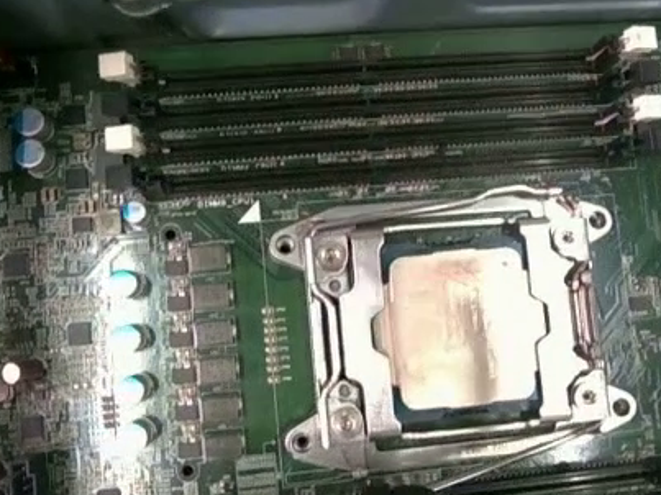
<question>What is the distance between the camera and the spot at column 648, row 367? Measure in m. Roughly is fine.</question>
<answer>0.19</answer>
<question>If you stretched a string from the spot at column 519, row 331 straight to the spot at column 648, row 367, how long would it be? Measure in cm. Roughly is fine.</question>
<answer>4</answer>
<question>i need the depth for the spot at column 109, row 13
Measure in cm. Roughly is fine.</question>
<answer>18</answer>
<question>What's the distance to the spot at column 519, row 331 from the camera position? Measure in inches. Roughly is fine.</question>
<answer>7</answer>
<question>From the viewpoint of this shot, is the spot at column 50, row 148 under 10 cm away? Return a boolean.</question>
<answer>False</answer>
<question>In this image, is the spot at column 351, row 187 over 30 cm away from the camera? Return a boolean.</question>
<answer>False</answer>
